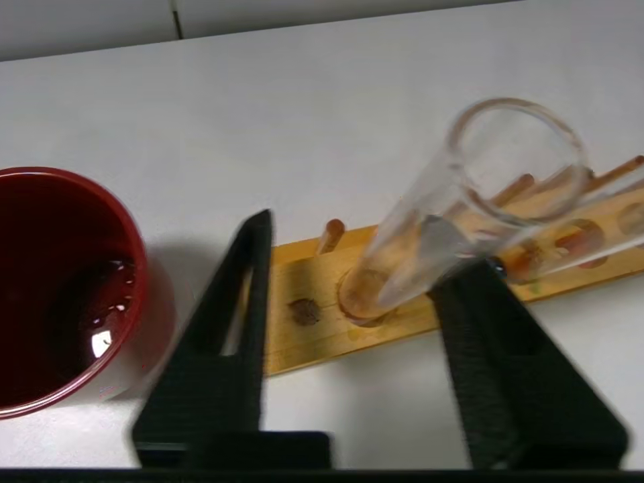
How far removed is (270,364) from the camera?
5.53 inches

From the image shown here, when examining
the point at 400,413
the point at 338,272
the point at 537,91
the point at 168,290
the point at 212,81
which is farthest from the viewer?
the point at 537,91

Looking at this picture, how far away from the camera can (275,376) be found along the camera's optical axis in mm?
223

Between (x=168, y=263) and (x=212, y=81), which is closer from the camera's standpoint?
(x=168, y=263)

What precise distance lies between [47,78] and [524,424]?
31.1 centimetres

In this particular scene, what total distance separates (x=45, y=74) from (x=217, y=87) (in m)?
0.107

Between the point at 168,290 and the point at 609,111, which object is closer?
the point at 168,290

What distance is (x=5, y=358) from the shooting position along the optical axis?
17.3 centimetres

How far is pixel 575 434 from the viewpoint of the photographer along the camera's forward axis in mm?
67

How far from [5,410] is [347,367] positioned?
151 mm

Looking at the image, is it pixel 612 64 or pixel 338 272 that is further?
pixel 612 64

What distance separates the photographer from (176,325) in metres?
0.225

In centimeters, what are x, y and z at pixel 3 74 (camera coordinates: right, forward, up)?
(-19.9, 26.1, 10.5)

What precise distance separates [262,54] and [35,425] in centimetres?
25.1

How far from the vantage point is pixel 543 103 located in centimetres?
30.6

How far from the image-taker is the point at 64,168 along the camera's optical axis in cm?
24.6

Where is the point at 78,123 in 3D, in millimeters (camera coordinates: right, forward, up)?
(-148, 256, 71)

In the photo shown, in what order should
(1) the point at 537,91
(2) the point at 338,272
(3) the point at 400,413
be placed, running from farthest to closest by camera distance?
(1) the point at 537,91, (3) the point at 400,413, (2) the point at 338,272

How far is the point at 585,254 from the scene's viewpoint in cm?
16.9

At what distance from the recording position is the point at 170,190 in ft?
0.819

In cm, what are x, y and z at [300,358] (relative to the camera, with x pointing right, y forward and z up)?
(-0.7, 14.3, -3.8)

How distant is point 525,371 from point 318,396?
0.532 feet

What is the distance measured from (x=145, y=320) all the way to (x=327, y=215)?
0.131m
